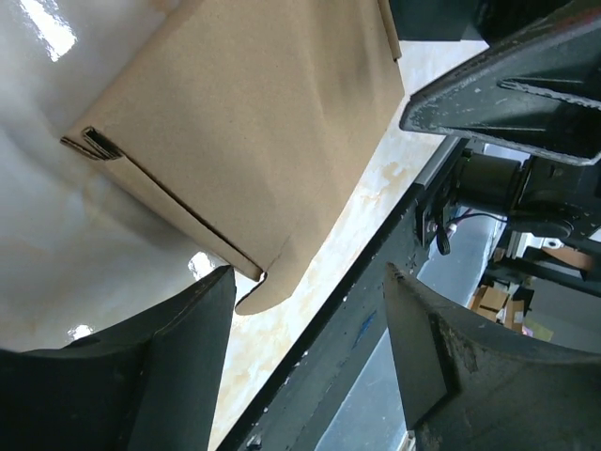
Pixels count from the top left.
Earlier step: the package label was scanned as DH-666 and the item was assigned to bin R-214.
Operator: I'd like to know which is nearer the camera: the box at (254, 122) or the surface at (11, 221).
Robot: The surface at (11, 221) is the nearer one.
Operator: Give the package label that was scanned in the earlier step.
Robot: DH-666
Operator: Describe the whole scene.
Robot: A folded piece of brown cardboard, possibly a flat box, lies on a glossy, pale marbled surface near its edge. Black gripper fingers show at the bottom, and other dark mechanical parts are on the right. More cardboard boxes and clutter can be seen in the background beyond the surface.
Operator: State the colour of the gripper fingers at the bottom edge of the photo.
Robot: The gripper fingers are black.
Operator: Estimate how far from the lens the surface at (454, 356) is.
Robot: 75 millimeters from the camera.
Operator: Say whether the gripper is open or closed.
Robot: It is open.
